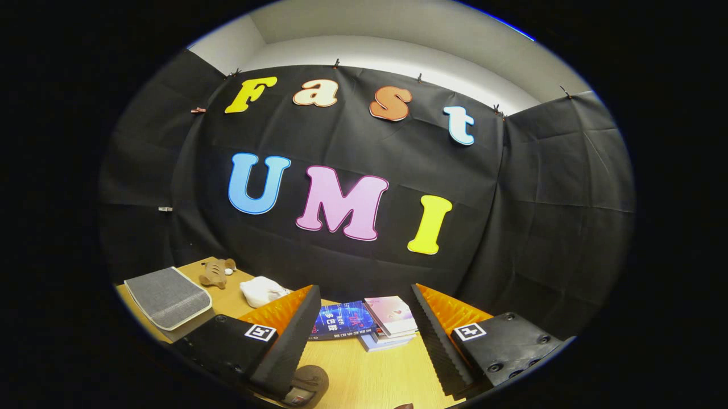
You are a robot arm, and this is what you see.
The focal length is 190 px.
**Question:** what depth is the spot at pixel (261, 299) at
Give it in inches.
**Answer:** 19.6

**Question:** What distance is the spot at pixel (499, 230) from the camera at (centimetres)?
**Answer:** 81.4

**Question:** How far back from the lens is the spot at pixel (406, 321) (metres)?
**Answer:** 0.506

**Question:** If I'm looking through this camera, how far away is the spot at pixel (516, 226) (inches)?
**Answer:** 28.4

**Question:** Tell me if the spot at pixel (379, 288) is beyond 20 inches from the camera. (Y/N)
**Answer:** Y

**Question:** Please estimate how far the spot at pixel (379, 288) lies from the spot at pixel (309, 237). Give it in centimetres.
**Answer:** 43.3

